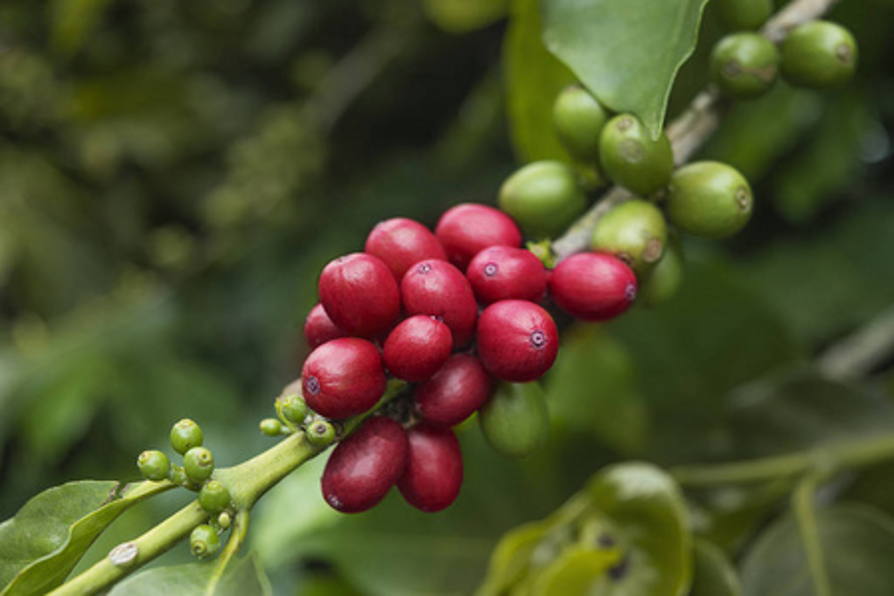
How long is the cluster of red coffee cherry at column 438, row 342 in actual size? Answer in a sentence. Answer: From one end to the other, the cluster of red coffee cherry at column 438, row 342 is roughly 5.3 cm.
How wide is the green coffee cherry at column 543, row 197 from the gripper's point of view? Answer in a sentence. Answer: In reality, the green coffee cherry at column 543, row 197 is 1.2 cm wide.
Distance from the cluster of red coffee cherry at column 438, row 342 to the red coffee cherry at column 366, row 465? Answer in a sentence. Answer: The distance from the red coffee cherry at column 366, row 465 to the cluster of red coffee cherry at column 438, row 342 is 2.0 cm.
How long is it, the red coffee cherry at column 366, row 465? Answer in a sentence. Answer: In real life, the red coffee cherry at column 366, row 465 is about 1.5 cm long.
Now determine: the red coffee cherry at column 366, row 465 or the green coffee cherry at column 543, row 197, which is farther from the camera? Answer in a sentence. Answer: Checking the red coffee cherry at column 366, row 465 against the green coffee cherry at column 543, row 197, the farther from the camera turns out to be the green coffee cherry.
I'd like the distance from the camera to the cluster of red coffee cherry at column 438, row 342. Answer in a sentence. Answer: The cluster of red coffee cherry at column 438, row 342 has a depth from the camera of 19.4 cm.
